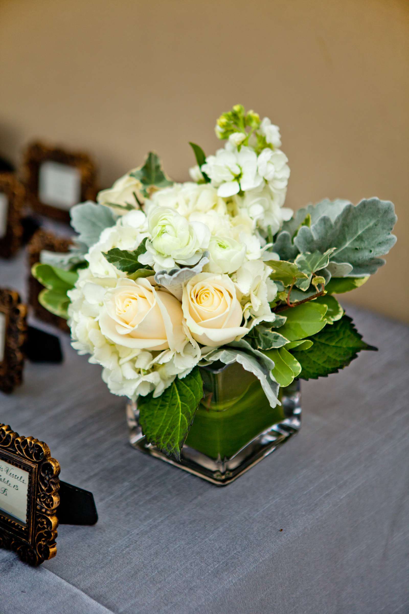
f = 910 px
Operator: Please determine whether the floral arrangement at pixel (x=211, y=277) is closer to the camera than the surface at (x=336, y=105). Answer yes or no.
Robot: yes
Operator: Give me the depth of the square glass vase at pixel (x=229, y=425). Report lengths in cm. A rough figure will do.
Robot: 68 cm
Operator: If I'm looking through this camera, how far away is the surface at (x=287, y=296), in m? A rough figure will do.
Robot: 0.65 m
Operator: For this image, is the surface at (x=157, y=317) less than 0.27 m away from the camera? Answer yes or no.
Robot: no
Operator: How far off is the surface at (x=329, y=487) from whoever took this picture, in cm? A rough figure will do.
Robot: 70 cm
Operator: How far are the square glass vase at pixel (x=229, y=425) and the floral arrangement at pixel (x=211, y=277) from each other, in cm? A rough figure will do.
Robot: 12 cm
